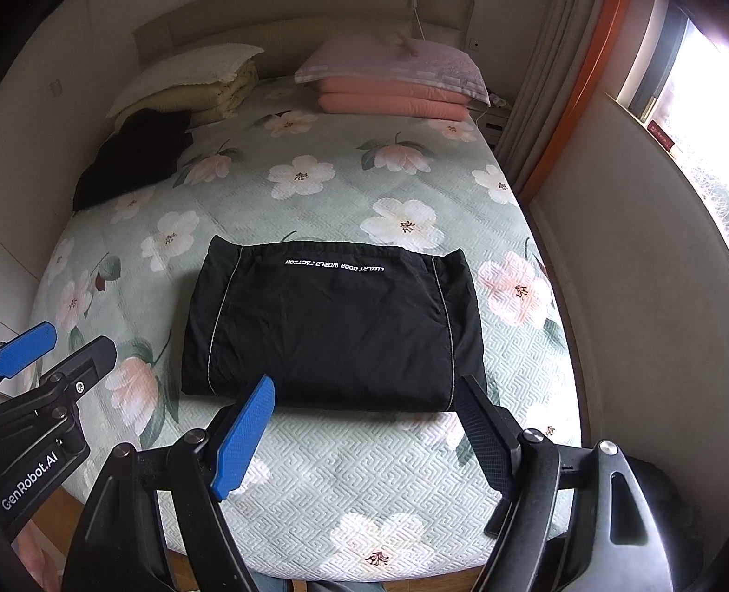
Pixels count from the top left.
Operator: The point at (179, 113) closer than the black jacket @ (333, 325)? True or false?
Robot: false
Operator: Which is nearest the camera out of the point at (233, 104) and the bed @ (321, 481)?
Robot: the bed @ (321, 481)
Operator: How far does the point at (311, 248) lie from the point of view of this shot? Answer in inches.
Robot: 20.6 inches
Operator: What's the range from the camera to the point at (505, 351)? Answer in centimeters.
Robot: 53.6 centimeters
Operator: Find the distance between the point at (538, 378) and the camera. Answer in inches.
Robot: 20.1 inches
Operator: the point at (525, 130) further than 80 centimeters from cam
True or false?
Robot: true
